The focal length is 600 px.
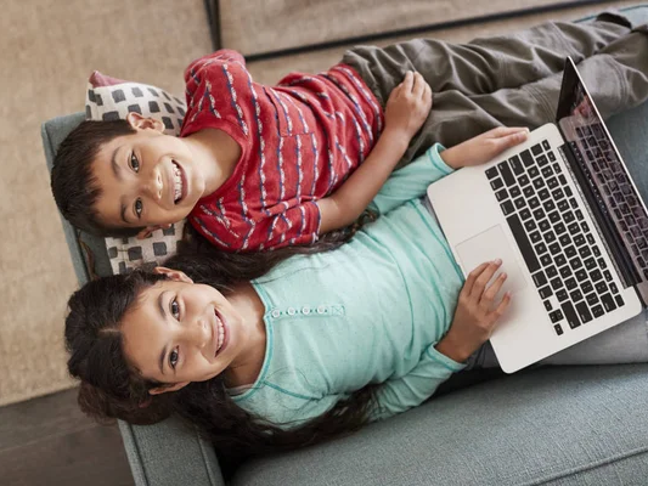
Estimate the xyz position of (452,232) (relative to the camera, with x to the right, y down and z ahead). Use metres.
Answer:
(0.25, -0.02, 1.17)

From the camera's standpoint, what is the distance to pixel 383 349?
3.66ft

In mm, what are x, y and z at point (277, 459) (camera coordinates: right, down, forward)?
(-81, 379, 1041)

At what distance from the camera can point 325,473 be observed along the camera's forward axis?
926 millimetres

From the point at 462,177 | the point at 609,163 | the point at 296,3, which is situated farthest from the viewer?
the point at 296,3

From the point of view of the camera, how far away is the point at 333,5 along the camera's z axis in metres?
1.63

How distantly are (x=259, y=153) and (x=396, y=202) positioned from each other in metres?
0.31

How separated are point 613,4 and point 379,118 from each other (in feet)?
3.05

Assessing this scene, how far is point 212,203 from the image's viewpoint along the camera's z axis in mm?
1132

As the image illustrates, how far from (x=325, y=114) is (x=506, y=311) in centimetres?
52

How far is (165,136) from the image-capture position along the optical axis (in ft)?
3.41

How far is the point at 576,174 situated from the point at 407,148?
0.34 metres

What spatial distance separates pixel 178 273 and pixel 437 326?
0.50 meters

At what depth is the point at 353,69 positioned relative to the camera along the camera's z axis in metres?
1.27

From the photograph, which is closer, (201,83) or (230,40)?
(201,83)

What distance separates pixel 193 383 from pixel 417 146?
2.11ft

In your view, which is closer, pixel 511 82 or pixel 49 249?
pixel 511 82

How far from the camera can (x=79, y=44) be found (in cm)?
176

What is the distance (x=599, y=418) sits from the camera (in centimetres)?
89

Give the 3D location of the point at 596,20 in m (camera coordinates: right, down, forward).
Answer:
(0.61, -0.50, 1.33)

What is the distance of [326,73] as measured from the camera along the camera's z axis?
50.5 inches

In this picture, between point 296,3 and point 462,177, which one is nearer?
point 462,177

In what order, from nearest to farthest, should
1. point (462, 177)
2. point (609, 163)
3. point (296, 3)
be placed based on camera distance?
point (609, 163) → point (462, 177) → point (296, 3)
